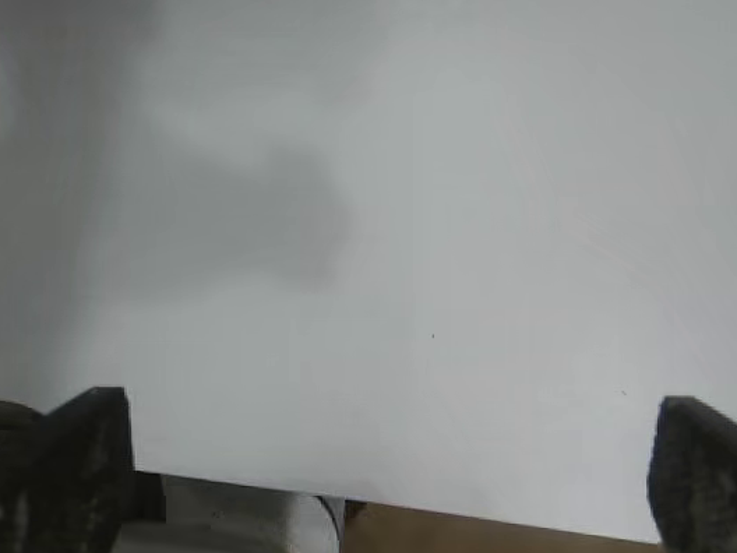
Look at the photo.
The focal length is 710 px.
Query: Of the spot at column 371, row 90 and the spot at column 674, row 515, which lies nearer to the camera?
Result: the spot at column 674, row 515
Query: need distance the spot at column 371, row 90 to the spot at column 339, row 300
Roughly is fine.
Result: around 10cm
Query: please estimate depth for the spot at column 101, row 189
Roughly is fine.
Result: around 33cm
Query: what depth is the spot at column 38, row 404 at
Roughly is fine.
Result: around 33cm
